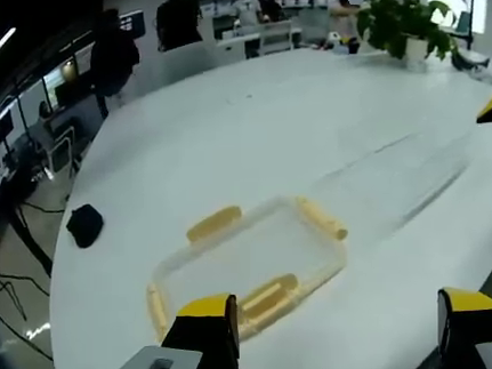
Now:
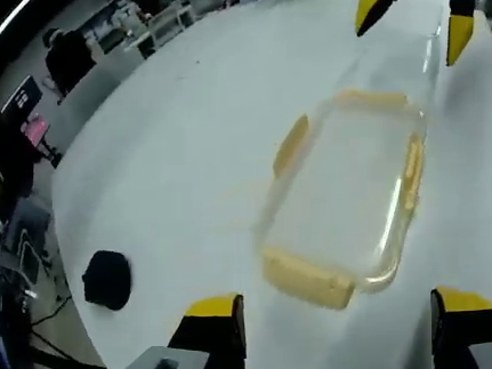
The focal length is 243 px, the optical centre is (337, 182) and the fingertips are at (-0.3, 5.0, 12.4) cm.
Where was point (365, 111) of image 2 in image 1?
[301, 225]
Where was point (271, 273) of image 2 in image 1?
[148, 297]
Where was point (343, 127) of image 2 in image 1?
[271, 230]
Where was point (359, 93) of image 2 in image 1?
[307, 205]
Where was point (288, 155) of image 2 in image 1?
[208, 231]
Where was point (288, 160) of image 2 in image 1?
[208, 234]
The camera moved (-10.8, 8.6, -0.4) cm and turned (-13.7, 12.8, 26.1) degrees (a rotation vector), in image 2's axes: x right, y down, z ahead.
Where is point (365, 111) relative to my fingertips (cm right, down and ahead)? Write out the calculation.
In image 1: (301, 225)
Lens distortion: small
Corrected for the turn = (301, 225) rotated by (13.7, -12.8, -26.1) degrees = (256, 193)
Shift in x = 256 − 365 = -109 px
Pixels from centre = 256 − 337 = -81 px
Depth = (focal length × move right − pixels from centre × move ahead) / shift = (243 × (-10.8) − (-81) × (-0.4)) / (-109) = (-2624.4 − 32.4) / (-109) = -2656.8 / (-109) = 24.4 cm
Right of the camera ≈ 2.9 cm
Down from the camera ≈ -7.3 cm
From the fingertips = (right, down, depth) − fingertips = (2.9, -7.3, 24.4) − (-0.3, 5.0, 12.4) = (3.2, -12.3, 12.0) cm
Between the fingers? no
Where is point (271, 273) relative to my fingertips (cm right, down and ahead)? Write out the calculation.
In image 1: (148, 297)
Lens distortion: too large to triangulate
Estimated depth ≈ 15.4 cm
Right of the camera ≈ -4.6 cm
Down from the camera ≈ 6.2 cm
From the fingertips = (right, down, depth) − fingertips = (-4.6, 6.2, 15.4) − (-0.3, 5.0, 12.4) = (-4.3, 1.2, 3.0) cm
Between the fingers? no
